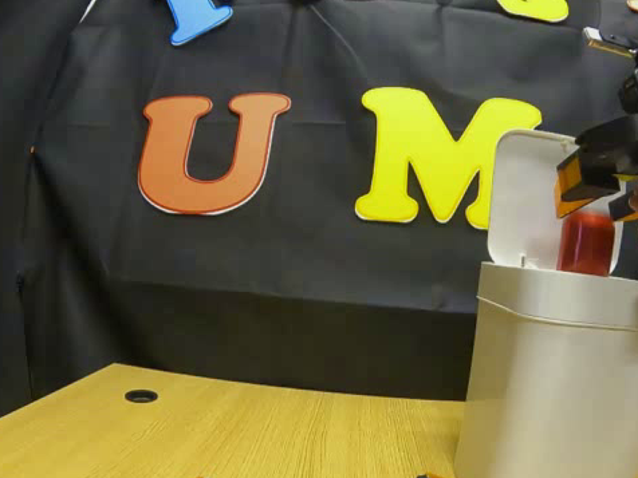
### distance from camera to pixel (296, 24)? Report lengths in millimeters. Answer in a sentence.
In this image, the depth of pixel (296, 24) is roughly 798 millimeters.

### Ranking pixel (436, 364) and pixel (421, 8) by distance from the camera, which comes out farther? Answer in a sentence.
Comparing pixel (421, 8) and pixel (436, 364), the more distant object is pixel (421, 8).

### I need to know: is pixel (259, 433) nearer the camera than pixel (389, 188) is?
Yes.

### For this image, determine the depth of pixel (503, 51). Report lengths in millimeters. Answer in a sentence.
Relative to the camera, pixel (503, 51) sits at a depth of 780 millimeters.

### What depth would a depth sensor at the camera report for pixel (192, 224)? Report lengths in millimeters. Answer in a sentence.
Pixel (192, 224) lies at roughly 756 millimeters from the camera.

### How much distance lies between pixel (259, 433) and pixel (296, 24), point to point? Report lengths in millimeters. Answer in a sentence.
The 3D distance between pixel (259, 433) and pixel (296, 24) comes to 851 millimeters.

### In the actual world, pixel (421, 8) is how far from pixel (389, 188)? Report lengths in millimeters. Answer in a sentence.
Taking depth into account, pixel (421, 8) and pixel (389, 188) are 494 millimeters apart.

